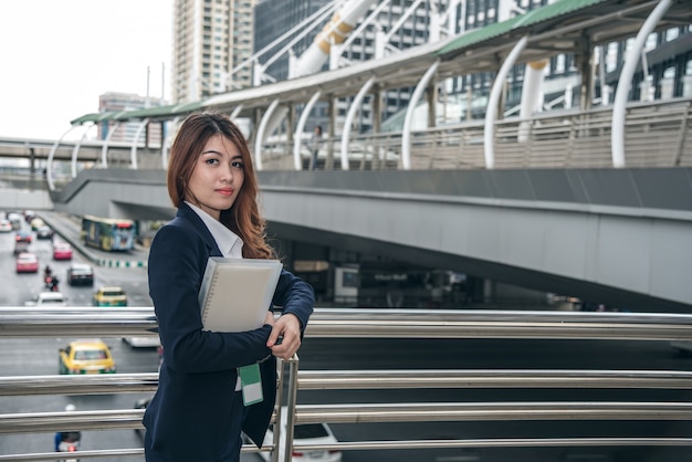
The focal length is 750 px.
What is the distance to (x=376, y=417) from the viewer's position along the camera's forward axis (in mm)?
2912

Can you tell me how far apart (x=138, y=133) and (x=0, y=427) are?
37901mm

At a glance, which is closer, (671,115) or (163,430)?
(163,430)

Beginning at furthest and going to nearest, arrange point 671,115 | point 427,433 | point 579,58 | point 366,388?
1. point 579,58
2. point 427,433
3. point 671,115
4. point 366,388

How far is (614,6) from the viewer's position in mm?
11562

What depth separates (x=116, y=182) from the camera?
3578 cm

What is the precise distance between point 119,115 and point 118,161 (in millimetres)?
2613

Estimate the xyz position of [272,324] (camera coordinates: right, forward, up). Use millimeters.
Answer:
(-212, 2166, -269)

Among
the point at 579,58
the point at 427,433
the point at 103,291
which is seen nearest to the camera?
the point at 427,433

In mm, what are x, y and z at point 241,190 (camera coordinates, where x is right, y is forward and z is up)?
(-328, 2359, 127)

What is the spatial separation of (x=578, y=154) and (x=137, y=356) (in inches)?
639

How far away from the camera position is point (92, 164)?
53594mm

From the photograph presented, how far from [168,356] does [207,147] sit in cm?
63

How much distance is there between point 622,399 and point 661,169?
6.96 m

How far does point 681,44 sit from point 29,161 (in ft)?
138

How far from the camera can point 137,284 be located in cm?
4094

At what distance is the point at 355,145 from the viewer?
60.8 ft

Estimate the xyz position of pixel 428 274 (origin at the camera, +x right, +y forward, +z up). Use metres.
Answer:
(4.68, 42.62, -2.48)

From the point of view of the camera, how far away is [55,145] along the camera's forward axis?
151 ft

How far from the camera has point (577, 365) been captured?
1998 centimetres

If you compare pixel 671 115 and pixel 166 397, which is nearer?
pixel 166 397

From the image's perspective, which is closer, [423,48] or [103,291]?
[423,48]

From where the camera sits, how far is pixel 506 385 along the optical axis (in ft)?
9.75
